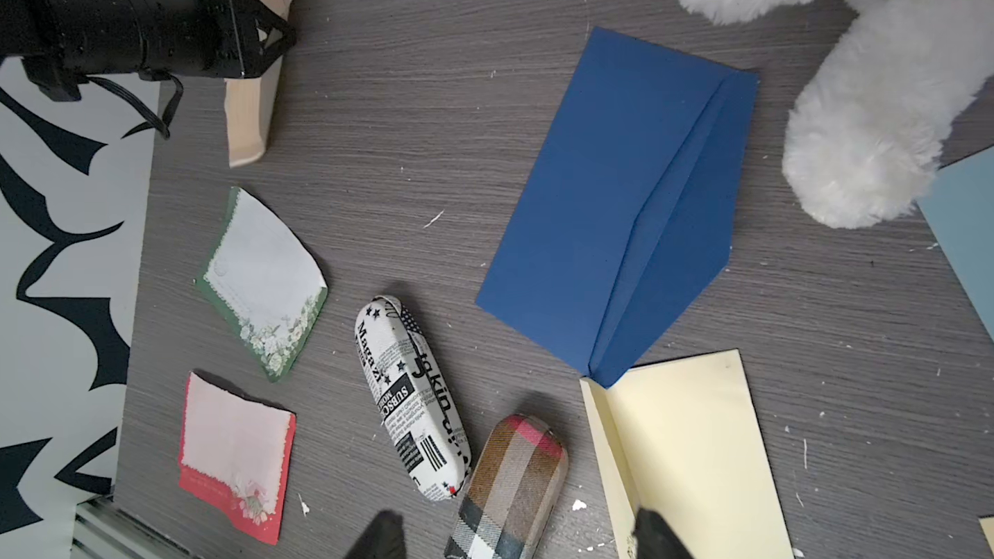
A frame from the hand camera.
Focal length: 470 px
Tell me which way, left or right, the TCP should go for the paper at (613, 250).
Answer:
right
I'd like the distance from the camera to the paper at (613, 250). [millimetres]
Answer:
337
